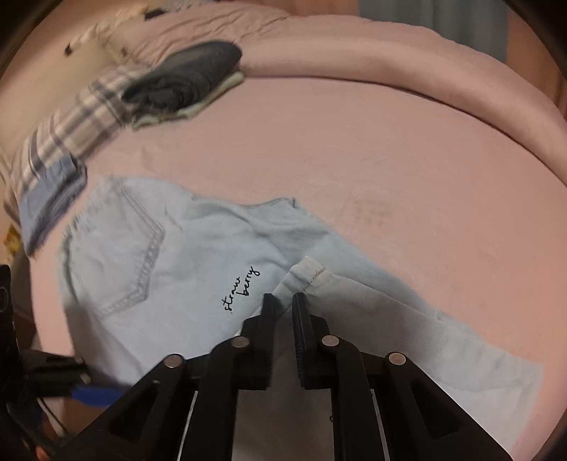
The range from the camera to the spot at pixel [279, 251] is 14 centimetres.
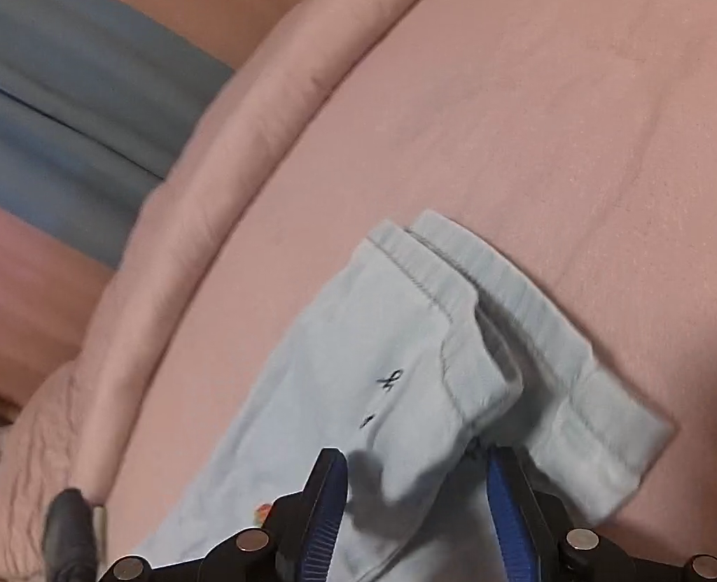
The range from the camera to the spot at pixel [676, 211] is 9 centimetres.
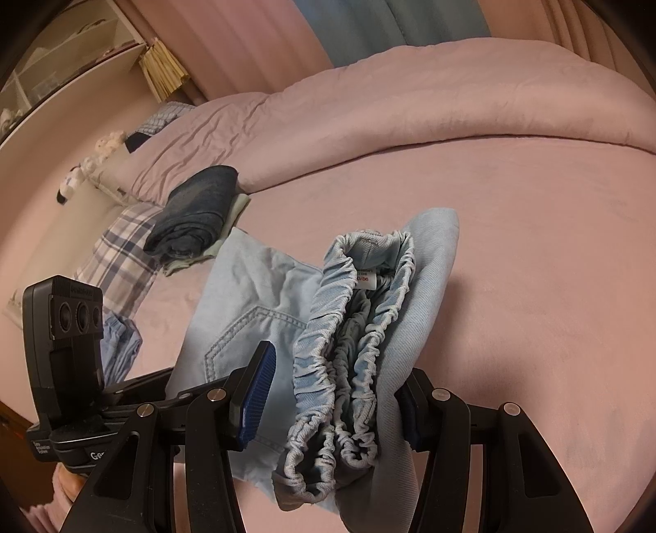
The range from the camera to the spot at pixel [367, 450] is 8 centimetres.
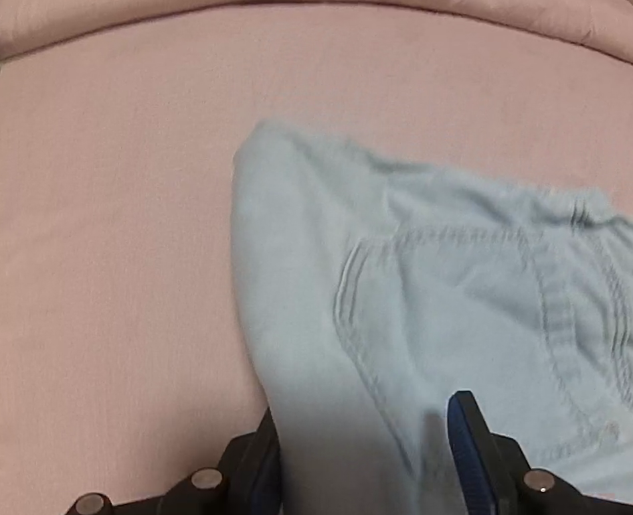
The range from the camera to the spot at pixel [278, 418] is 12 centimetres.
